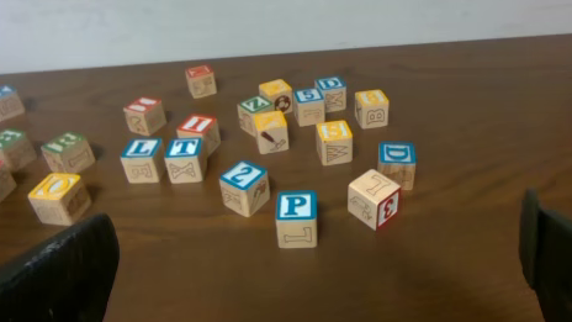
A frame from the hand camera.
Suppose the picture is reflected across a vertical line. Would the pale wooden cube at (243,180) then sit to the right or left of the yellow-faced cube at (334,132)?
Right.
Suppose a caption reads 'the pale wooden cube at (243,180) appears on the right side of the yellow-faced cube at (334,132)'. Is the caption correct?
No.
